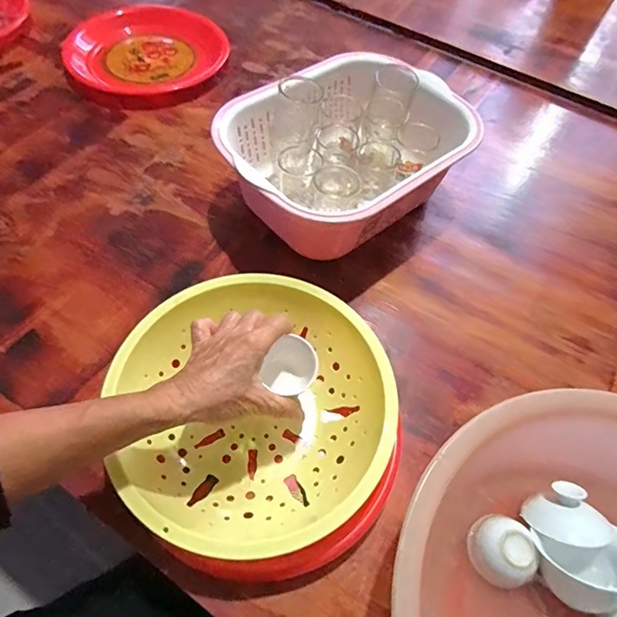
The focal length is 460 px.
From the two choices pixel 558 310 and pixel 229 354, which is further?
pixel 558 310

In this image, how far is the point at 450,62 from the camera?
2.781ft

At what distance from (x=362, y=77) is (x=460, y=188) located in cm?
20.9

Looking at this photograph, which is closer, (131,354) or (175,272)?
(131,354)

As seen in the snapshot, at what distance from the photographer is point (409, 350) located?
0.52 m

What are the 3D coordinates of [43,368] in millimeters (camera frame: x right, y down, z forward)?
(-279, 63, 482)

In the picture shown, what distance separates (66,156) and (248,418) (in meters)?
0.47

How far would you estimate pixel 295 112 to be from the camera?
0.56m

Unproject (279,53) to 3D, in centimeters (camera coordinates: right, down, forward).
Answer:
(-5.3, -46.2, 83.1)

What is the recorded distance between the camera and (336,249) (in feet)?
1.75

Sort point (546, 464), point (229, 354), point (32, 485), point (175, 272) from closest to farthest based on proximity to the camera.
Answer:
1. point (32, 485)
2. point (229, 354)
3. point (546, 464)
4. point (175, 272)

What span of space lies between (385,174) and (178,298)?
29.3 cm

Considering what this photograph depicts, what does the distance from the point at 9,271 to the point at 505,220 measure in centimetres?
63.2

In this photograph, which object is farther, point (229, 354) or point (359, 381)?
point (359, 381)

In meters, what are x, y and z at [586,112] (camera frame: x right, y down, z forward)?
(0.465, -0.327, 0.767)

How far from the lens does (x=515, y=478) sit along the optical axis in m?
0.42

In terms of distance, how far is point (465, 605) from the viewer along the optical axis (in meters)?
0.38

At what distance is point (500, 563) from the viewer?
369 millimetres

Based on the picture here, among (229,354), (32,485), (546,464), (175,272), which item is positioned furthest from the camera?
(175,272)

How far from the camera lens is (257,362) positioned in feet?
1.24

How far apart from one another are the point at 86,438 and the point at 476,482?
1.051ft

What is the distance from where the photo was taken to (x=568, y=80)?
2.646 ft

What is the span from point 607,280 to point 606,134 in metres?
0.31
